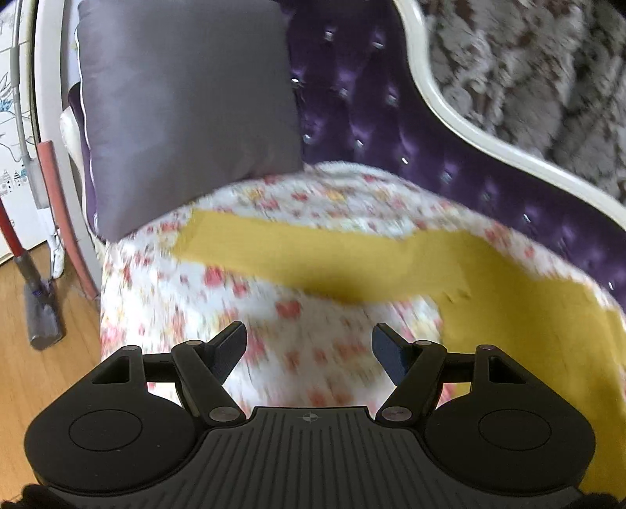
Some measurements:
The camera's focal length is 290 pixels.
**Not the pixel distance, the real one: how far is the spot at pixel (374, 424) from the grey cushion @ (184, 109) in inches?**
14.9 inches

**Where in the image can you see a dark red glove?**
not visible

